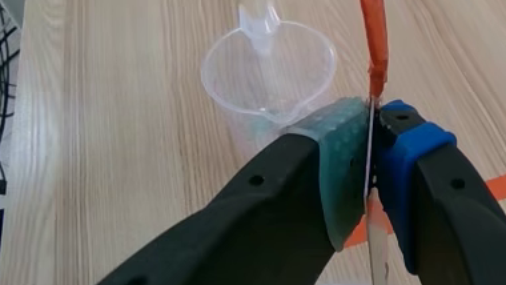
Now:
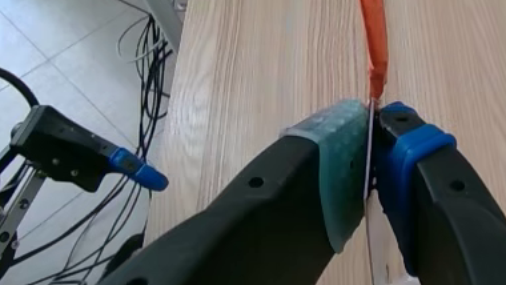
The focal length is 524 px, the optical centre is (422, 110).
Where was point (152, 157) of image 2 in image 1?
[4, 158]
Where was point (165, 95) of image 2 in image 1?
[11, 94]
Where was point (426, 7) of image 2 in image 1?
out of view
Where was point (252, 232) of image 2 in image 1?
on the gripper
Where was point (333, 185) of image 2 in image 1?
on the gripper
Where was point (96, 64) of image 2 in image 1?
out of view
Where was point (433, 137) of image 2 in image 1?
on the gripper
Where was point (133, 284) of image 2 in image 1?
on the gripper
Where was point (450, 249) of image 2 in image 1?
on the gripper
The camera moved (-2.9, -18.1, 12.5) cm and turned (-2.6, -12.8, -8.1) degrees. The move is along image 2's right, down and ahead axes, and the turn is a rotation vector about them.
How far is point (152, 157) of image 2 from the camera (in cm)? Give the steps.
In image 1: (4, 158)
Lens distortion: too large to triangulate
Depth ~ 120.6 cm
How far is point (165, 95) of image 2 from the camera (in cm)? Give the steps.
In image 1: (11, 94)
Lens distortion: too large to triangulate
Depth ~ 124.9 cm
